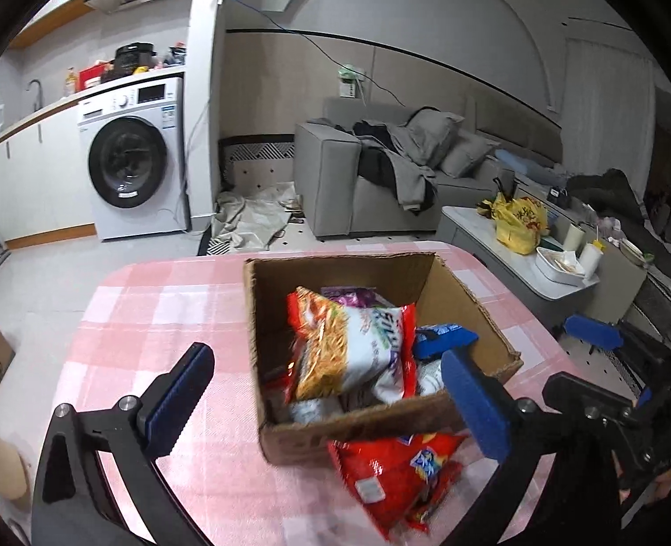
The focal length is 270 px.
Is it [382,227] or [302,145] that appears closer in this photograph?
[382,227]

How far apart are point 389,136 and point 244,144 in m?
1.22

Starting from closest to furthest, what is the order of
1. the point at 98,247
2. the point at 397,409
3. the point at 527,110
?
the point at 397,409
the point at 98,247
the point at 527,110

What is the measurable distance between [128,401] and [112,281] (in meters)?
0.51

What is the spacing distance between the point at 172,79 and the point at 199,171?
592 millimetres

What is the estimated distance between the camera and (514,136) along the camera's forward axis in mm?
2633

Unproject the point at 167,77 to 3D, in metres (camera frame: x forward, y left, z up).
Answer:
(1.013, 0.941, 1.097)

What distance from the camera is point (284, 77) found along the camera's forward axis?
1856 mm

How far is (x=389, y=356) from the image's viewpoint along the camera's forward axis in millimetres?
197

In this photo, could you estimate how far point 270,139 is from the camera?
2.11 m

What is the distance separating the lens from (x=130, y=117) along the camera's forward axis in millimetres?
1031

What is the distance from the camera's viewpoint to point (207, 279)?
46.4cm

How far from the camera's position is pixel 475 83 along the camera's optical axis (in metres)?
2.18

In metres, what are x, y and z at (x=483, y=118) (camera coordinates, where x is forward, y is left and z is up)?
(2.435, -1.726, 1.768)

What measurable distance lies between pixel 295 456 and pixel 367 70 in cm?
268.6

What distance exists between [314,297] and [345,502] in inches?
8.26

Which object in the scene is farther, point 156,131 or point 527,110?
point 527,110

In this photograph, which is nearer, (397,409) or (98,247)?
(397,409)

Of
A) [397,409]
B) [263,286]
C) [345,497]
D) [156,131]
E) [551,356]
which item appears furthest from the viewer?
[156,131]

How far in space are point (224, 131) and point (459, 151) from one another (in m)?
2.04

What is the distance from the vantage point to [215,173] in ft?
5.45

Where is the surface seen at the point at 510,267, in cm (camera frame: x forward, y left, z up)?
(89.5, -67.3, 1.8)

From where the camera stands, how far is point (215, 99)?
148.5cm
